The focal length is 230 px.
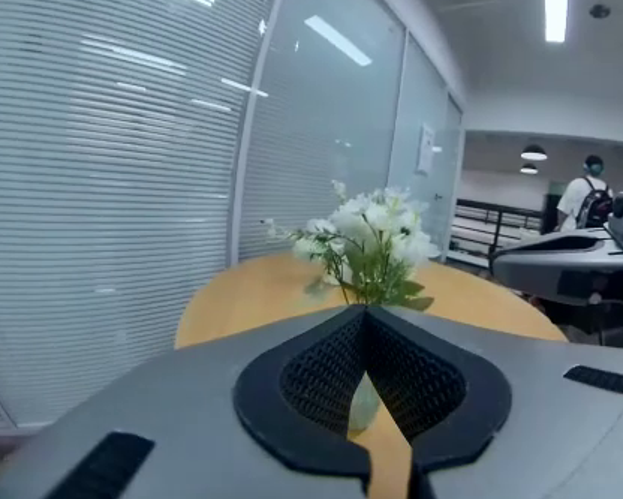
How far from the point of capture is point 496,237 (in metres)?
2.694

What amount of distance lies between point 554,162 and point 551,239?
5284mm

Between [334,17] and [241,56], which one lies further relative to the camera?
[334,17]

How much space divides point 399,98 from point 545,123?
2546 millimetres

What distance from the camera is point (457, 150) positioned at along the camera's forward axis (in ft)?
8.475

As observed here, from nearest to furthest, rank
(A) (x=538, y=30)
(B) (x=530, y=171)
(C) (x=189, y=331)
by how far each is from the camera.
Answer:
(C) (x=189, y=331), (A) (x=538, y=30), (B) (x=530, y=171)

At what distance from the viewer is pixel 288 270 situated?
0.778 metres

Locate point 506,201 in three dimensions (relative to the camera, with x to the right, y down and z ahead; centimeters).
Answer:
(396.2, -80.2, 348.6)

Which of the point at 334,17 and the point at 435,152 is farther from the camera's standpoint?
the point at 435,152

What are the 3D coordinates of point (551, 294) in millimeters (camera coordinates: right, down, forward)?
(158, 42, 104)

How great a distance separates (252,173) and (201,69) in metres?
0.427

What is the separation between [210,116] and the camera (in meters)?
0.694

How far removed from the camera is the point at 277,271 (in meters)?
0.760

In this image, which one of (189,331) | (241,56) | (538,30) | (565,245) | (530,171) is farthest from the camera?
(530,171)

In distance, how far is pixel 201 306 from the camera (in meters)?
0.526

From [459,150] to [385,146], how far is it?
2148 mm

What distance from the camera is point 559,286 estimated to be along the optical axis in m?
0.098

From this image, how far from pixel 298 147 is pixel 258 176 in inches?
9.26

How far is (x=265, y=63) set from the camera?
0.717m

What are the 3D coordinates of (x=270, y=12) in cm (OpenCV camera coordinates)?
(-22.6, -93.1, 61.7)

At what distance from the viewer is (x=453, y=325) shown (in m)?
0.084

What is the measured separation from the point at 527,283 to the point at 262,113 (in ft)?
3.140

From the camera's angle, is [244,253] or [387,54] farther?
[387,54]
